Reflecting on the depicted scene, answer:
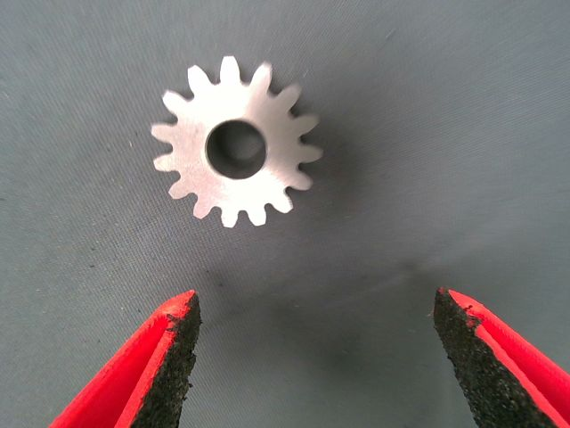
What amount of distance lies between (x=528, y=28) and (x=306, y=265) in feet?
0.329

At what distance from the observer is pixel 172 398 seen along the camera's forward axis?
74 millimetres

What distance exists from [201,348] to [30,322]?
62 mm

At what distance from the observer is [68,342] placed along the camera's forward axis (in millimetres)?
127

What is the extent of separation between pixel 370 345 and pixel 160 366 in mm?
95

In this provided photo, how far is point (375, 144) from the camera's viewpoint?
109 mm

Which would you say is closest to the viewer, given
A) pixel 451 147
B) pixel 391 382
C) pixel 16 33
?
pixel 16 33

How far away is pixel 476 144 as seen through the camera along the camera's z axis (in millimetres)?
113

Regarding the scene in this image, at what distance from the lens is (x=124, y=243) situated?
11.4cm

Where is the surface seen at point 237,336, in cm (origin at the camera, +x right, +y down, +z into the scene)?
(-1.9, 4.5, 13.3)

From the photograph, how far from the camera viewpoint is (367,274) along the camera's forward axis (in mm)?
127

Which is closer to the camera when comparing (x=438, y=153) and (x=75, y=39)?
(x=75, y=39)

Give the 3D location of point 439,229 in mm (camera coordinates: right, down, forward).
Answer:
(55, 3, 123)

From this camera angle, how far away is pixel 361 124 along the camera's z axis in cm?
10.6

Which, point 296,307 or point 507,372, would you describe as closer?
point 507,372

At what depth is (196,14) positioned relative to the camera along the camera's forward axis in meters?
0.091

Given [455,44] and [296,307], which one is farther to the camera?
[296,307]

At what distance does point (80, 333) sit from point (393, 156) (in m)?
0.128

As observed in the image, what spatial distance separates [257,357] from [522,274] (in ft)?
0.360

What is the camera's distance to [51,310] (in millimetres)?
121

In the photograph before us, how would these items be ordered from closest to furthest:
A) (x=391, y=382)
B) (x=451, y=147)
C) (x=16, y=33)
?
(x=16, y=33) → (x=451, y=147) → (x=391, y=382)

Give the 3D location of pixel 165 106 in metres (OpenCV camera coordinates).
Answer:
(-0.035, -0.033, 0.098)

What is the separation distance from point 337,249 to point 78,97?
0.093 meters
